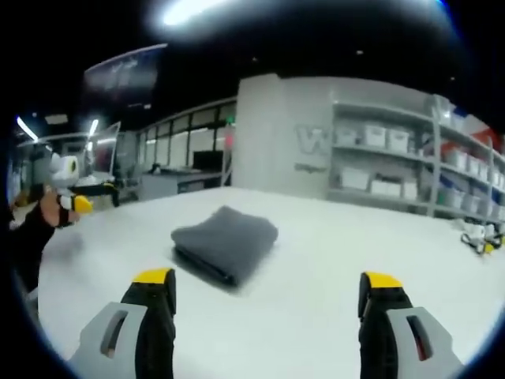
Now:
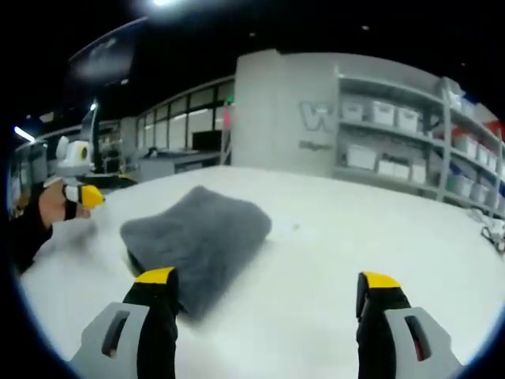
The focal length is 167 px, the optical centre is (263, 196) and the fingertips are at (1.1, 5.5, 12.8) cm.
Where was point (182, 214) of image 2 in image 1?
[213, 226]
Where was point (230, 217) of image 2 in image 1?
[248, 229]
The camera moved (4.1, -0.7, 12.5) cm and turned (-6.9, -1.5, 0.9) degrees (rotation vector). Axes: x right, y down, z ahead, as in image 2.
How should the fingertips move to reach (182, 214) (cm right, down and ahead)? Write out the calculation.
Match in image 1: (213, 226)
Lens distortion: too large to triangulate
Depth by eye ≈ 21.4 cm
Right of the camera ≈ -11.3 cm
Down from the camera ≈ 2.4 cm
From the fingertips = (right, down, depth) - fingertips = (-11.3, 2.4, 21.4) - (1.1, 5.5, 12.8) = (-12.4, -3.1, 8.6) cm
Between the fingers? no
